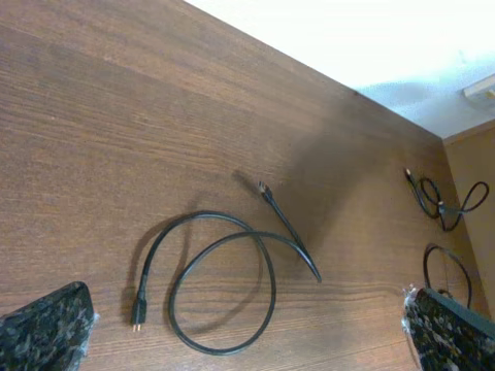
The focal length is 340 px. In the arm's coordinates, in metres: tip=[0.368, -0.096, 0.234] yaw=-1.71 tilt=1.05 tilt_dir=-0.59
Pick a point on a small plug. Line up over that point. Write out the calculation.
Small plug: at (139, 308)
Going straight down, the gripper lands at: (73, 325)
Gap right in the image ~ 0.052 m
Gap up in the image ~ 0.016 m
Image right, in the arm's axes = (cos(yaw), sin(yaw)) = (cos(-1.71), sin(-1.71)) = (-0.139, -0.990)
Image up, in the arm's axes = (-sin(yaw), cos(yaw)) = (0.990, -0.139)
Move = gap right * image right + gap up * image up = 0.052 * (-0.139, -0.990) + 0.016 * (0.990, -0.139) = (0.009, -0.054) m
Goal = tip + move = (0.368, -0.096) + (0.009, -0.054) = (0.377, -0.150) m
Length of the move = sqrt(0.009**2 + (-0.054)**2) = 0.055 m
Lined up to begin with (within 0.02 m)? 0.055 >= 0.02, so no
